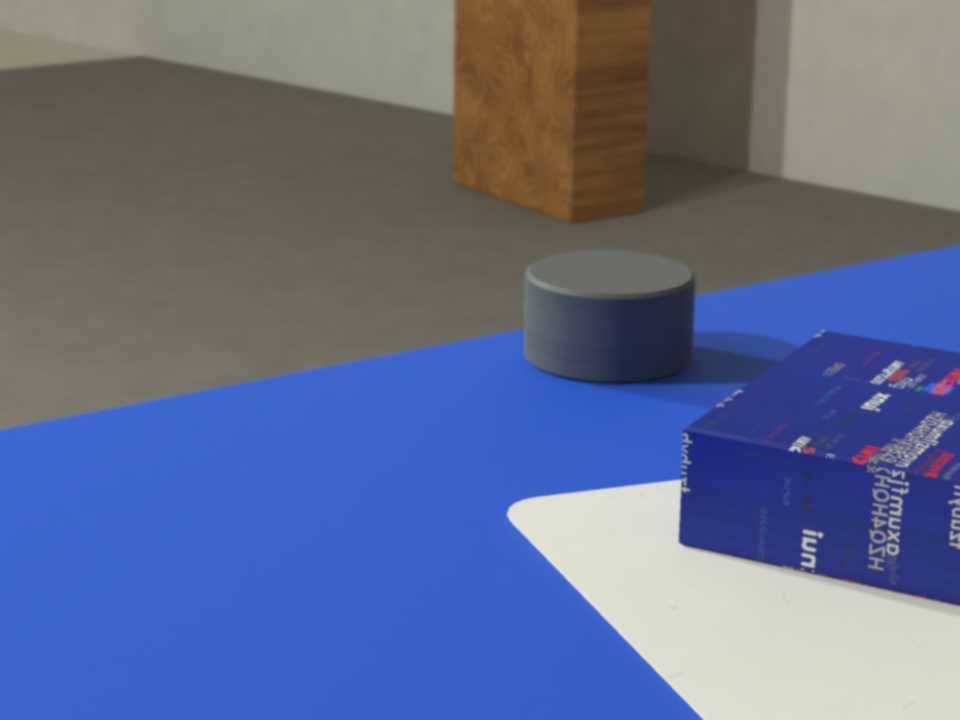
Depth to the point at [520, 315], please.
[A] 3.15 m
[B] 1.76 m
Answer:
A
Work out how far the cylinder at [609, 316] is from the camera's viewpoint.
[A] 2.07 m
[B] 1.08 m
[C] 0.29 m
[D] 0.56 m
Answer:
D
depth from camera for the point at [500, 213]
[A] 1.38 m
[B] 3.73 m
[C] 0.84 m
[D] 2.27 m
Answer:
B
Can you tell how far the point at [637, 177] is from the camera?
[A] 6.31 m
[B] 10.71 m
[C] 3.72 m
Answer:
C
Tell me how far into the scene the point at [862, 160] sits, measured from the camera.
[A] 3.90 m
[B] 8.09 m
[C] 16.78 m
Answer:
A
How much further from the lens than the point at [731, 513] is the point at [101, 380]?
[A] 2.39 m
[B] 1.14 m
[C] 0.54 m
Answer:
A
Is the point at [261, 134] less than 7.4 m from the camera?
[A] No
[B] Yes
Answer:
B
